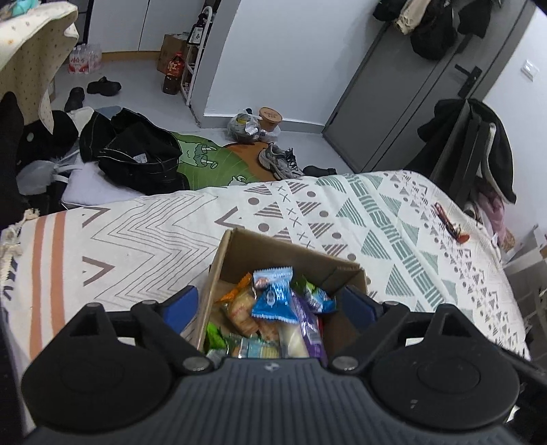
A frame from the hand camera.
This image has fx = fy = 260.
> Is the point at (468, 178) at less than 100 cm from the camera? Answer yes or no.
yes
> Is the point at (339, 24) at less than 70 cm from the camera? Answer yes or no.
no
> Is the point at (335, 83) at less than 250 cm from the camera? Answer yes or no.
yes
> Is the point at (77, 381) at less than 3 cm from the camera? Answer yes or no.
no
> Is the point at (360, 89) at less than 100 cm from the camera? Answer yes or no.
no
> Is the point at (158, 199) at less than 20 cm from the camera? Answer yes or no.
no
